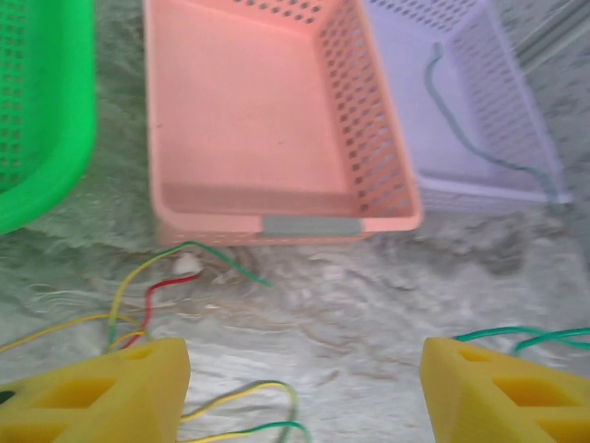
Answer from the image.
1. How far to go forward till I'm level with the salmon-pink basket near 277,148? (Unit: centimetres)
around 28.7 centimetres
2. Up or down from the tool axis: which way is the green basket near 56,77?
up
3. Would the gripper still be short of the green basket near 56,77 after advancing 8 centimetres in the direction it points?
yes
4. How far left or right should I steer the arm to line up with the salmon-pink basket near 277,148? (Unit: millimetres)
26 millimetres left
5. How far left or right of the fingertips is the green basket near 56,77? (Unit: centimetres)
14.1 centimetres left
